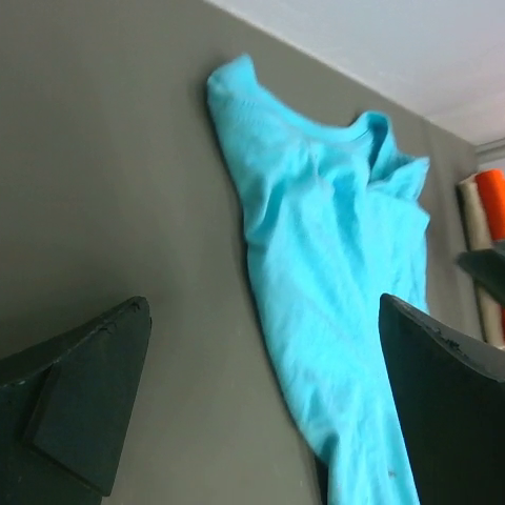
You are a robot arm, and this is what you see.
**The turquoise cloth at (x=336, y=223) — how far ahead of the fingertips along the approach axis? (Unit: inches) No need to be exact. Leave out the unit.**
4

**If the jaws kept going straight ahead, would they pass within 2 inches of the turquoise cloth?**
Nope

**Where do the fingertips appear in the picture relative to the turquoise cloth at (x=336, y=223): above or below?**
Below

